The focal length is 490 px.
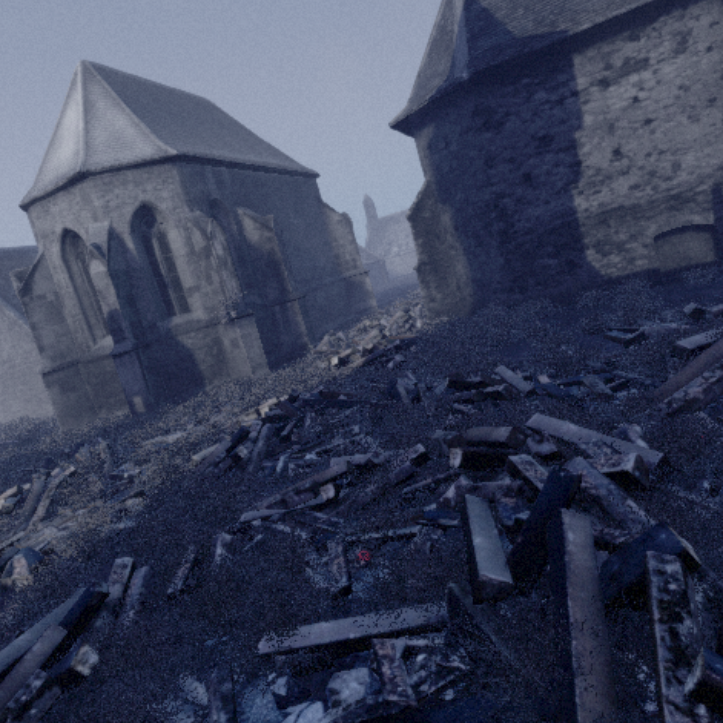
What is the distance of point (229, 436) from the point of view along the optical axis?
989 cm

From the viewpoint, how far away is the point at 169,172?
14594 mm

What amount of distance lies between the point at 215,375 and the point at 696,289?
13.4m

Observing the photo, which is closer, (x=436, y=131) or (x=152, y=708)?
(x=152, y=708)

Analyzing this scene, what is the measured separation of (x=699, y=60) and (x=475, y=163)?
5.73 metres

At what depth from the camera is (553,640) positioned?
10.6 feet

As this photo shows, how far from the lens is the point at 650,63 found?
40.6 feet

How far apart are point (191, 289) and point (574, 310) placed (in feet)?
37.5

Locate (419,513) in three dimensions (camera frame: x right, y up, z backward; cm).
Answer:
(58, -153, -521)

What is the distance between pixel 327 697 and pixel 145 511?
14.4ft

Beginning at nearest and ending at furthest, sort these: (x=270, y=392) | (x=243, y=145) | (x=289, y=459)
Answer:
(x=289, y=459) → (x=270, y=392) → (x=243, y=145)

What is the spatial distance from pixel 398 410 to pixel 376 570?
346 cm

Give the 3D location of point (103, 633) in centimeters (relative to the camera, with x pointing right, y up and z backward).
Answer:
(-207, -215, -399)

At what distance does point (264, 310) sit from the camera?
17.5m

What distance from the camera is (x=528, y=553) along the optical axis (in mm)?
3866

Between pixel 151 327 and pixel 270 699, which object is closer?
pixel 270 699

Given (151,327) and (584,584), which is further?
(151,327)

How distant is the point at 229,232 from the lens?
1692 cm

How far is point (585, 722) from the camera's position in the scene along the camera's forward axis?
103 inches

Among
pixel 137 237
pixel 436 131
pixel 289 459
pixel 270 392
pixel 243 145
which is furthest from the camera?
pixel 243 145

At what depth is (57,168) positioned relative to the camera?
14330 millimetres

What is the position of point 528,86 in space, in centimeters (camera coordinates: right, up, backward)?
(463, 768, -1340)

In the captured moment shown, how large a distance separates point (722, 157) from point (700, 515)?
1253 centimetres
